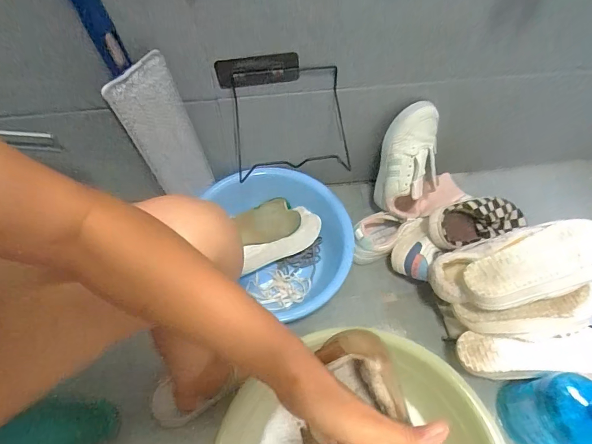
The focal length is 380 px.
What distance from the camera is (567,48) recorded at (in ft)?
2.26

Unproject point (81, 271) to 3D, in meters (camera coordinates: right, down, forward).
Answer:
(-0.160, 0.037, 0.283)

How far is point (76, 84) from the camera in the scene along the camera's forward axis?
599 millimetres

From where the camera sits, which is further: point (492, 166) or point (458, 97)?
point (492, 166)

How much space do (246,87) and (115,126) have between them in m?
0.24

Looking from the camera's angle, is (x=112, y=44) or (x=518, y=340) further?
(x=518, y=340)

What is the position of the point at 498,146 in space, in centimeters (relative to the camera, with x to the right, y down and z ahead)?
(48.7, -18.2, 91.1)

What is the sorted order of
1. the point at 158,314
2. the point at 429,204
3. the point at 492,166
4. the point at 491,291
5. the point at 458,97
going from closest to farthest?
the point at 158,314
the point at 491,291
the point at 458,97
the point at 429,204
the point at 492,166

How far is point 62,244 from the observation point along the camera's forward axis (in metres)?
0.27

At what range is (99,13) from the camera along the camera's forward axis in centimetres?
48.0

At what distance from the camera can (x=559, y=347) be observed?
62.3 centimetres

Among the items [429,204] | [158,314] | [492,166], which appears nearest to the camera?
[158,314]

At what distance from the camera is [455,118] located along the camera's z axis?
80.4 cm

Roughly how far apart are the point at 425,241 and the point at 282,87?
0.40m

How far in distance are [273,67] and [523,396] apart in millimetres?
662

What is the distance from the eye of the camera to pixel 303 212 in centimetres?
85.1

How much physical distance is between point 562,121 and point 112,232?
963 mm

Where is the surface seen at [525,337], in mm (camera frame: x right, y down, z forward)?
(386, 194, 637)

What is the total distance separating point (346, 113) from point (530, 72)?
1.161 ft

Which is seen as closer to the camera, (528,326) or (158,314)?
(158,314)

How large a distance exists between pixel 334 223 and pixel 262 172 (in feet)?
0.63

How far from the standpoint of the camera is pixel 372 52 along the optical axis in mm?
629

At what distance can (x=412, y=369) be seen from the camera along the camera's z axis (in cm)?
57.7
